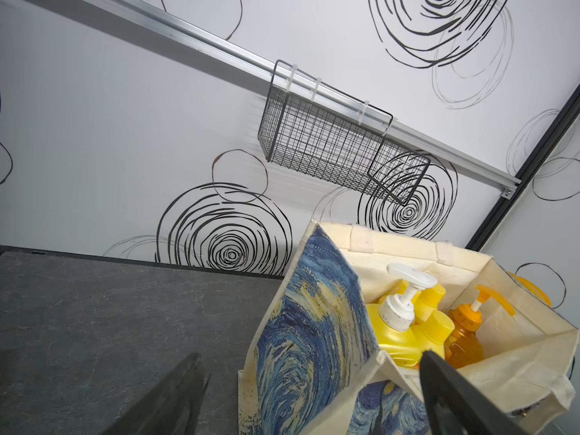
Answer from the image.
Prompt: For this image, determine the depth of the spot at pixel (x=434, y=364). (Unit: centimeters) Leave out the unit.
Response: 7.8

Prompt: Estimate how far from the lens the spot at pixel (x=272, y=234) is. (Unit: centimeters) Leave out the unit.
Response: 62.7

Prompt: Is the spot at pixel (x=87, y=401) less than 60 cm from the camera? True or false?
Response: true

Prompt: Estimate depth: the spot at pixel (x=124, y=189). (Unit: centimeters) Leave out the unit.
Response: 51.3

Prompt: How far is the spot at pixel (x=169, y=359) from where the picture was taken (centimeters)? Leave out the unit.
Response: 39.1

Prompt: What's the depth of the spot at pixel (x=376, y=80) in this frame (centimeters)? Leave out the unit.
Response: 49.3

